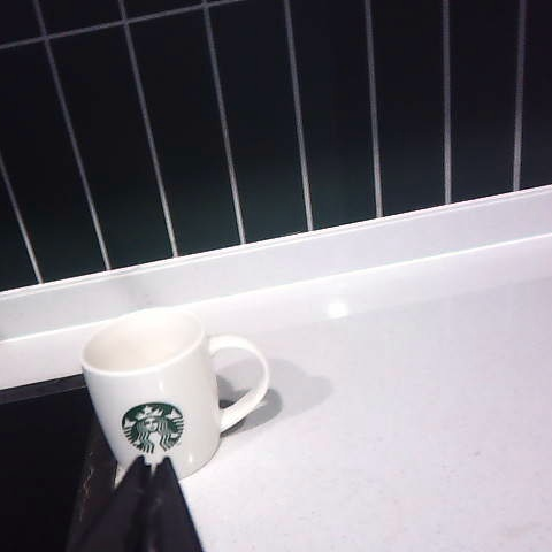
Input: Which direction of camera yaw, right or left, would take the mug farther from the middle of the image?
A: right
B: left
Output: A
Input: To tow the mug toward the nearer side edge of the picture, do you pull it right?
A: no
B: yes
Output: A
